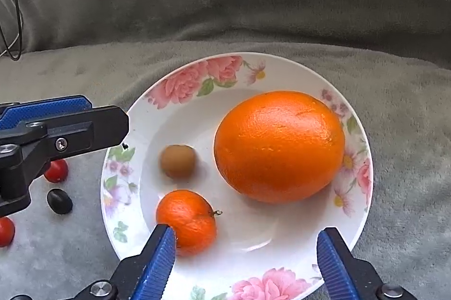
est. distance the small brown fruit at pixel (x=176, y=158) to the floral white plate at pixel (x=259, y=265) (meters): 0.090
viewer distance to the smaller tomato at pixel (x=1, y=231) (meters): 0.214
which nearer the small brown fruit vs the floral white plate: floral white plate
